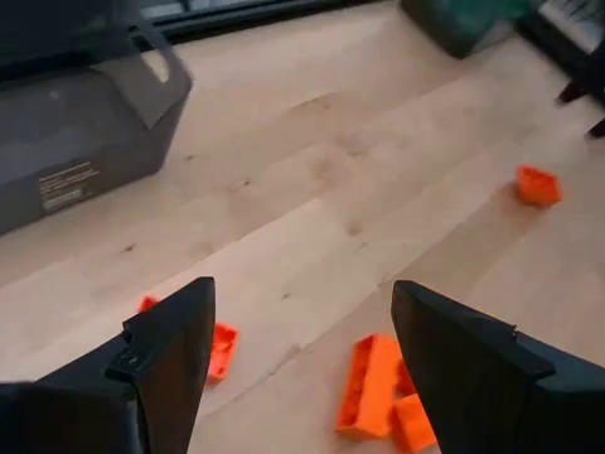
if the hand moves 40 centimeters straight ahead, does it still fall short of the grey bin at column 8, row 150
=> nope
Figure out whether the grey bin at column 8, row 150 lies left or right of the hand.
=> left
